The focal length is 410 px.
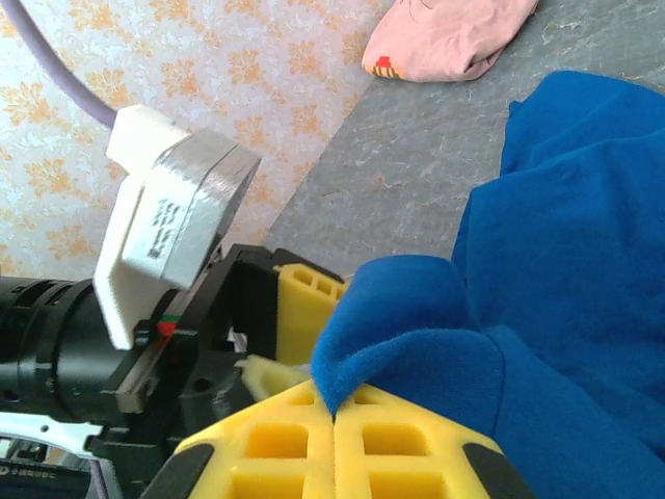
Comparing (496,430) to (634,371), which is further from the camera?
(634,371)

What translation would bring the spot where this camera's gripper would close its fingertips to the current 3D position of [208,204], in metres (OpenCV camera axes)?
(-0.037, -0.047, 0.021)

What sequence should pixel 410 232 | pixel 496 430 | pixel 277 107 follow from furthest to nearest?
1. pixel 277 107
2. pixel 410 232
3. pixel 496 430

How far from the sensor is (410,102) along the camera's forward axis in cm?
52.7

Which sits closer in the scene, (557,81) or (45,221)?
(557,81)

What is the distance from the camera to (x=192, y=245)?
11.9 centimetres

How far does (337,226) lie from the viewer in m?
0.514

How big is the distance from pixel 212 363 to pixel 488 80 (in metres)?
0.426

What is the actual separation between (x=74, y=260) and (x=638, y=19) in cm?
71.2

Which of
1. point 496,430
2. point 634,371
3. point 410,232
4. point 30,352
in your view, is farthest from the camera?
point 410,232

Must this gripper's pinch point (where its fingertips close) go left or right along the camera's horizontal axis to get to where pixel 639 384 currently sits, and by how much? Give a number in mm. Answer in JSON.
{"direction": "right", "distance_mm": 160}

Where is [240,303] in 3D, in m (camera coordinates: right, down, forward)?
(-0.045, 0.027, 0.191)

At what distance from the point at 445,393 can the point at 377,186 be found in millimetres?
402

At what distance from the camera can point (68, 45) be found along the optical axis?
0.498 metres

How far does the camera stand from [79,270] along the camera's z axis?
592 millimetres

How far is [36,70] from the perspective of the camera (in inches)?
19.35

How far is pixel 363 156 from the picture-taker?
0.549m

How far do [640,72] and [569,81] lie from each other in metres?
0.050

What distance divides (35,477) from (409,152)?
0.724m

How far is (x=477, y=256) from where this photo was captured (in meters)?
0.288

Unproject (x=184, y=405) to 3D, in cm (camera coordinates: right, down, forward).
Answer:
(-4.7, 5.0, 12.6)

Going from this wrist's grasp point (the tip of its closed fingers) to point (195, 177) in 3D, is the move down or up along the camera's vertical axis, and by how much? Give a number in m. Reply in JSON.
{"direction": "up", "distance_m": 0.055}

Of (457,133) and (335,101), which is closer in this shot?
(457,133)

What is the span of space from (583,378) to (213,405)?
20.9cm

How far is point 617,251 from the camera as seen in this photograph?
0.781 feet

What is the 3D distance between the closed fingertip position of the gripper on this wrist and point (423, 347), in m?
0.025

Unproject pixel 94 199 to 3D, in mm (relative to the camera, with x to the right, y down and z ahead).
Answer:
(-343, -66, 569)
